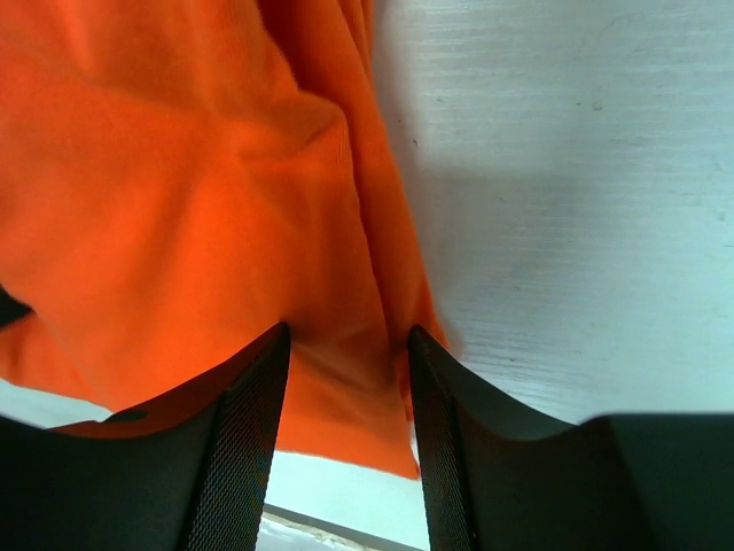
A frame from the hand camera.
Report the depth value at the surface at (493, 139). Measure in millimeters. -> approx. 102 millimeters
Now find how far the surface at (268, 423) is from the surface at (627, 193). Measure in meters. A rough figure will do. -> approx. 0.10 meters
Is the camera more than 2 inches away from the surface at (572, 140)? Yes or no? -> yes
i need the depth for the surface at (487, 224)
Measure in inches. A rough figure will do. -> approx. 5 inches
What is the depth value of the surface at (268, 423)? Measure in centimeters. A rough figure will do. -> approx. 12 centimeters
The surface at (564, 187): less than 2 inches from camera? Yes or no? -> no
